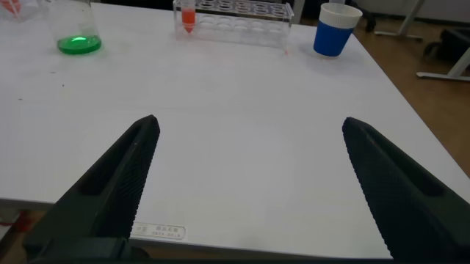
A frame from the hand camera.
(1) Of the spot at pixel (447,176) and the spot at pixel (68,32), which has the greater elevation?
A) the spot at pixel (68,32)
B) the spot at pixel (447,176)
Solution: A
